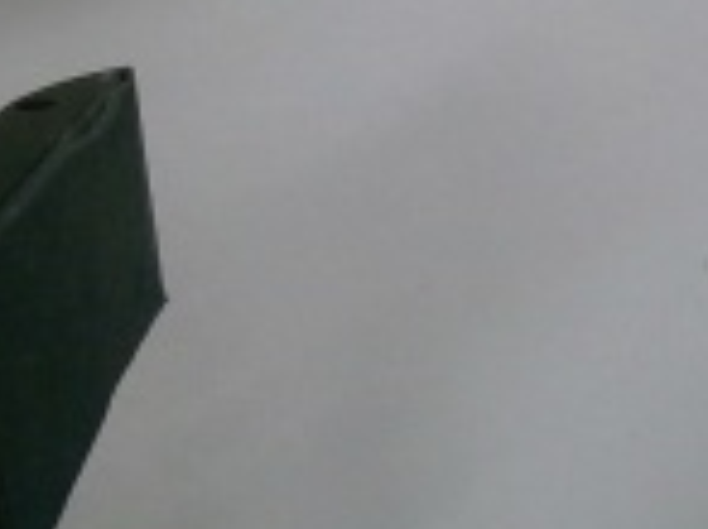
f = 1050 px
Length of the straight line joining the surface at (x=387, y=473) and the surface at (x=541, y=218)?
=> 5.2 centimeters
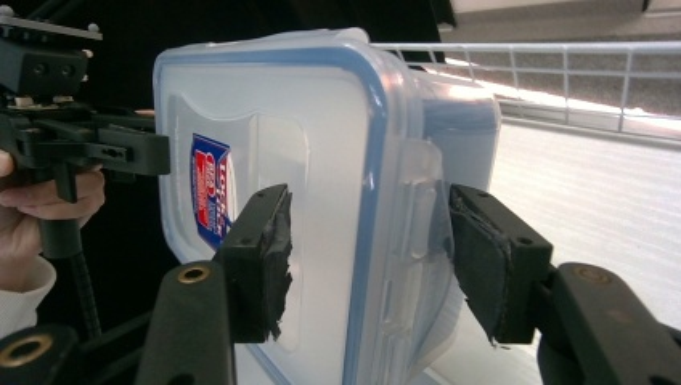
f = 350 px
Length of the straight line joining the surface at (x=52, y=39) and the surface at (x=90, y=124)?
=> 7.7 centimeters
